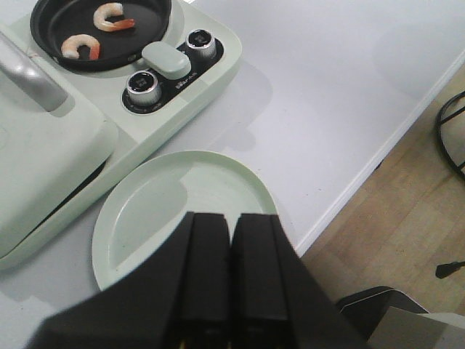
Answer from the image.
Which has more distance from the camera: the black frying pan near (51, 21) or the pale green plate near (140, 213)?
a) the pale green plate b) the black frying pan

b)

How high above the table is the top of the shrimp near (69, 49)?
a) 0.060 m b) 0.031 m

a)

